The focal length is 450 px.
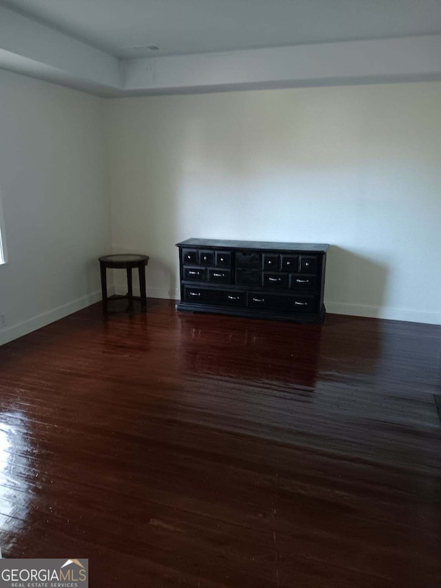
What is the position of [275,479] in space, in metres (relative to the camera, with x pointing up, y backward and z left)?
(-0.96, -2.30, -0.28)

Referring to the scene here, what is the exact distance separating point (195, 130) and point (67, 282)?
223 cm

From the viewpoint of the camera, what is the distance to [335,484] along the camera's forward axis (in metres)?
2.26

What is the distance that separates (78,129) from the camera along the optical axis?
4.86 metres

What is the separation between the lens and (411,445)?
8.44 ft

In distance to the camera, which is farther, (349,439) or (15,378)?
(15,378)

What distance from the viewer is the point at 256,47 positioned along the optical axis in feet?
13.6

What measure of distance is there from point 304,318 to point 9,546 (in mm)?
3399

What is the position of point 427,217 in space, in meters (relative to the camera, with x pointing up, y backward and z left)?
(0.77, -4.50, -2.09)

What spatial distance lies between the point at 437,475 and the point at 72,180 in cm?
430

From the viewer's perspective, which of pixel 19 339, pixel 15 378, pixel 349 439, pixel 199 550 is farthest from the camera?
pixel 19 339

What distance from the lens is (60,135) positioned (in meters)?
4.57

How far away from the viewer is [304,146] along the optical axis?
15.5 ft

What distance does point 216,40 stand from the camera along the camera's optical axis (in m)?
3.92

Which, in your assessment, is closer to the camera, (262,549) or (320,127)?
(262,549)

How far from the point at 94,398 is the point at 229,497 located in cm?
134

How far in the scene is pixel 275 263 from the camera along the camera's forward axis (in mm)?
4637

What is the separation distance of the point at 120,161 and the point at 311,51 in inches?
99.1

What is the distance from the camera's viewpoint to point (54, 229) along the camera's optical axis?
4.59 m

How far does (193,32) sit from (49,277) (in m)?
2.68

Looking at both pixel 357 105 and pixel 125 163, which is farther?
pixel 125 163

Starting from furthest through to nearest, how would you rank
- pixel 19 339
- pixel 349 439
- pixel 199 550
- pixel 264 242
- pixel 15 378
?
pixel 264 242, pixel 19 339, pixel 15 378, pixel 349 439, pixel 199 550

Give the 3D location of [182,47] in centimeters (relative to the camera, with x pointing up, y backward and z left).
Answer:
(230, -415, 36)
